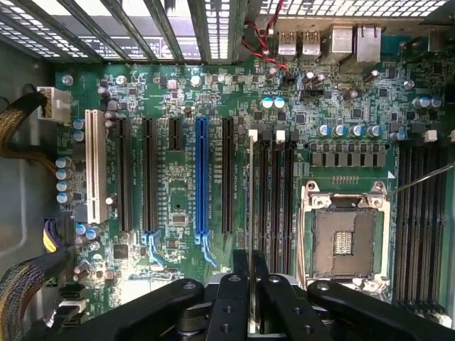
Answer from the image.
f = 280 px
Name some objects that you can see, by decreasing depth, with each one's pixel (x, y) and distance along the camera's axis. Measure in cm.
black memory slot: [439, 208]; 22.5 cm
black memory slot: [404, 163]; 22.1 cm
black memory slot: [276, 148]; 21.8 cm
black expansion slot: [264, 145]; 21.5 cm
black memory slot: [227, 145]; 21.5 cm
blue expansion slot: [202, 126]; 21.4 cm
black memory slot: [290, 146]; 21.3 cm
black expansion slot: [175, 124]; 21.3 cm
black memory slot: [149, 127]; 21.2 cm
black expansion slot: [124, 143]; 21.2 cm
green motherboard: [269, 137]; 20.8 cm
white expansion slot: [95, 141]; 20.7 cm
red wire: [263, 40]; 20.3 cm

